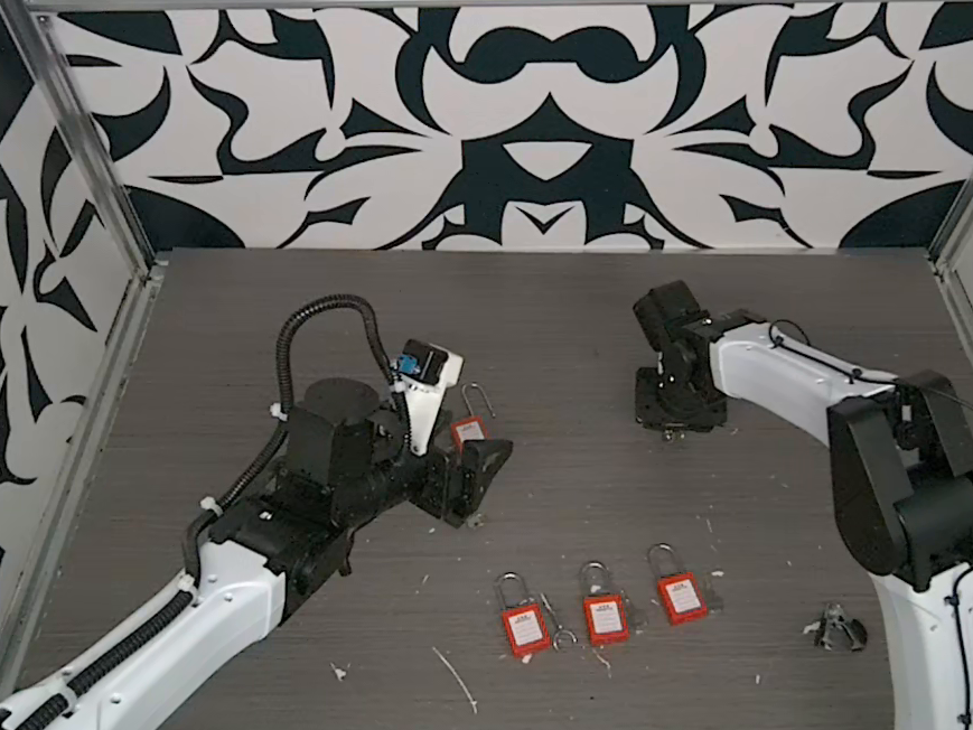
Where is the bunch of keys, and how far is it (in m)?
(855, 633), 0.868 m
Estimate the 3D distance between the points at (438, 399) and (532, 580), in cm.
30.4
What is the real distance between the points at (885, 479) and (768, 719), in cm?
38.2
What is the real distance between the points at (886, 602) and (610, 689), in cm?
32.2
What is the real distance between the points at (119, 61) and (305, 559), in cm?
76.0
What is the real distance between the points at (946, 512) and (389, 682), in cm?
55.0
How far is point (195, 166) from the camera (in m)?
1.162
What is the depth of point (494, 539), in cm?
96.1
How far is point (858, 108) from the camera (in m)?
1.112
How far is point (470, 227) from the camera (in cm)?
125.8
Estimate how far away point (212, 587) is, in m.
0.546
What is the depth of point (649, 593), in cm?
91.2
